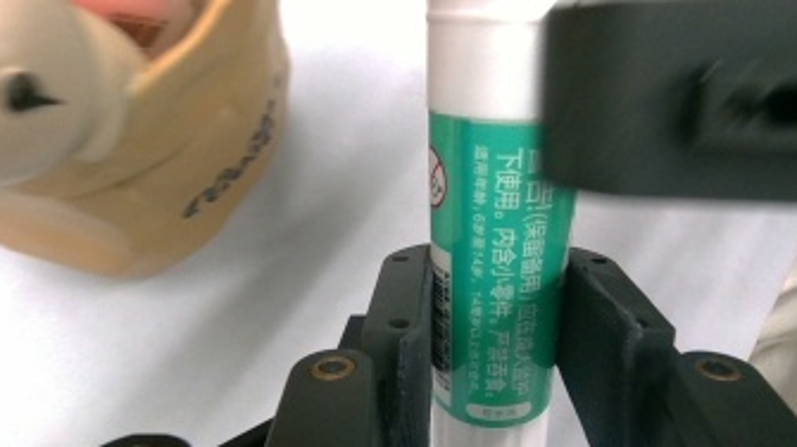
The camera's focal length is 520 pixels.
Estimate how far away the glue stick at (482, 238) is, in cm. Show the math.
Actual size ~ 2.1 cm
Edge pixels: (435, 239), (568, 237)
Apparent size = sqrt((568 - 435)**2 + (239 - 237)**2) = 133 px
Depth = focal length * actual size / apparent size = 520 * 2.1 / 133 = 8.2 cm
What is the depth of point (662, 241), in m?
0.198
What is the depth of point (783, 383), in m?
0.226
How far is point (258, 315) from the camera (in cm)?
15.0
